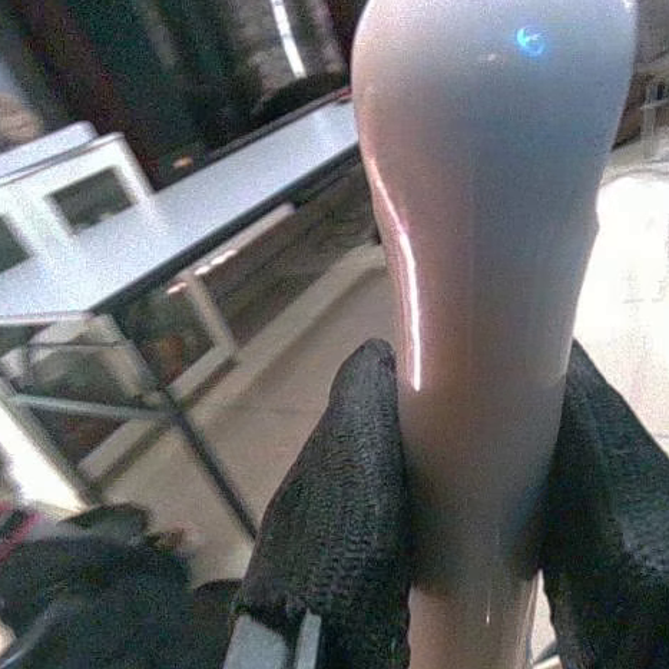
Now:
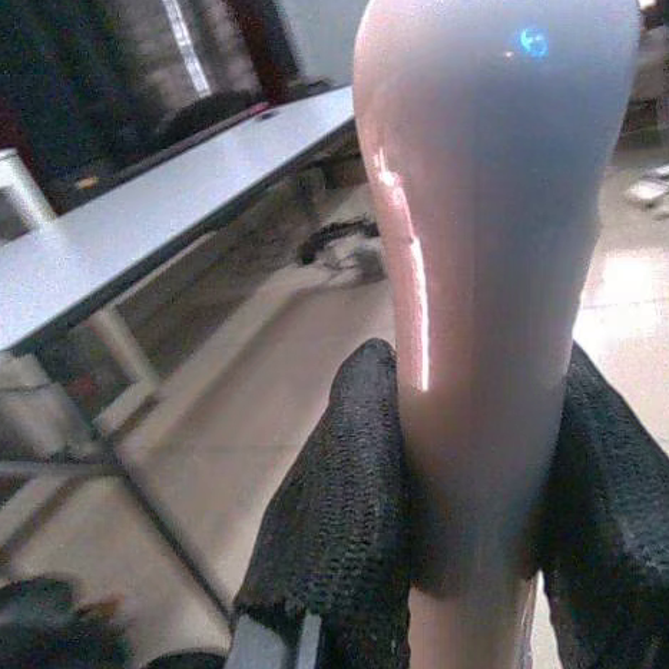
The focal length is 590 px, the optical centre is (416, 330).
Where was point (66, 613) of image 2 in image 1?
[139, 537]
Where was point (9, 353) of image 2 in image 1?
[91, 312]
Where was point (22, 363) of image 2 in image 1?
[102, 321]
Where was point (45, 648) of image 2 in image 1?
[121, 561]
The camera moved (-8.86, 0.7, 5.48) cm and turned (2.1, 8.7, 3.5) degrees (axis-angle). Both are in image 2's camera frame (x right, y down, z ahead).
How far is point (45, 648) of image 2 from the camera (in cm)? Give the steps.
Same point in image 1: (121, 561)
Lens distortion: small
Without the rotation = (121, 561) rotated by (-2.1, -8.7, -3.5) degrees = (10, 632)
Shift in x = 10 - 45 = -35 px
Pixels from centre = 10 - 416 = -406 px
Depth = (focal length × move right - pixels from centre × move ahead) / shift = (590 × (-8.86) - (-406) × 5.48) / (-35) = (-5227.4 - (-2224.88)) / (-35) = -3002.52 / (-35) = 85.8 cm
